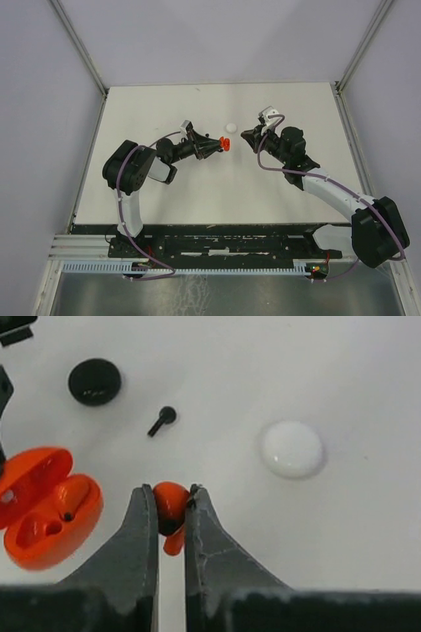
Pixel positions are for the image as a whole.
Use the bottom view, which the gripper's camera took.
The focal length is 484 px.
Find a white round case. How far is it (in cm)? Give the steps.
Pixel: (293, 449)
Opposite edges: (260, 449), (324, 449)
Span in the image = 324 − 260 = 64 px
Physical span ≈ 5.0 cm
Distance from the camera = focal length × physical span ÷ span in the image = 484 × 5.0 ÷ 64 = 37.8 cm
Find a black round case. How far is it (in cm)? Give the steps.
Pixel: (96, 380)
Opposite edges: (68, 381), (121, 381)
Span in the image = 121 − 68 = 53 px
Physical span ≈ 4.9 cm
Distance from the camera = focal length × physical span ÷ span in the image = 484 × 4.9 ÷ 53 = 44.7 cm
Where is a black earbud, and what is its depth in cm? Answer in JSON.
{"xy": [160, 420], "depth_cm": 41.9}
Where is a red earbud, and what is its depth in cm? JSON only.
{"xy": [171, 498], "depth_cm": 13.1}
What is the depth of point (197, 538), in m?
0.100
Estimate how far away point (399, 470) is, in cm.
38.4
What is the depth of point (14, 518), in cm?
20.6
